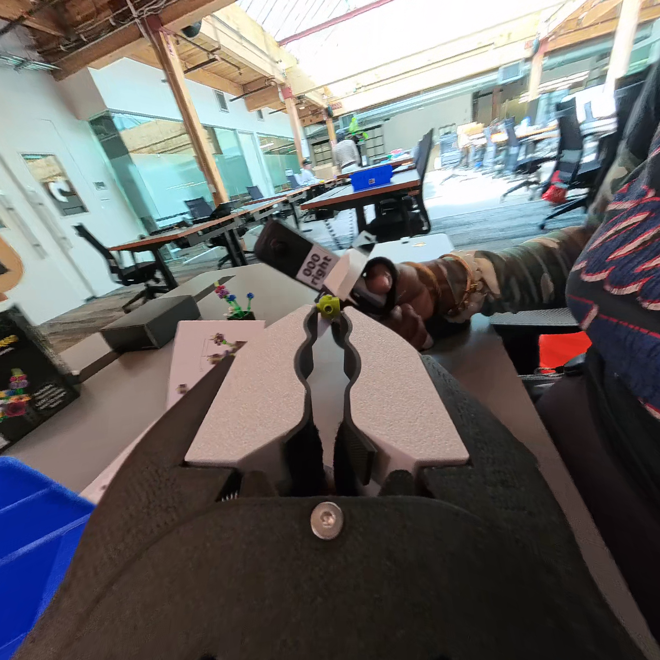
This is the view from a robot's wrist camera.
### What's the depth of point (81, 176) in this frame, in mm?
Roughly 4282 mm from the viewpoint.

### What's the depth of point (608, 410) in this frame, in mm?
Roughly 186 mm from the viewpoint.

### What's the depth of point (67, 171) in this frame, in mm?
Roughly 4108 mm from the viewpoint.

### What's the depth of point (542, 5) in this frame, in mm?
Roughly 4361 mm from the viewpoint.

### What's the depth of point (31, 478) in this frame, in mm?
Roughly 138 mm from the viewpoint.

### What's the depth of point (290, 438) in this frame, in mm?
Roughly 68 mm from the viewpoint.

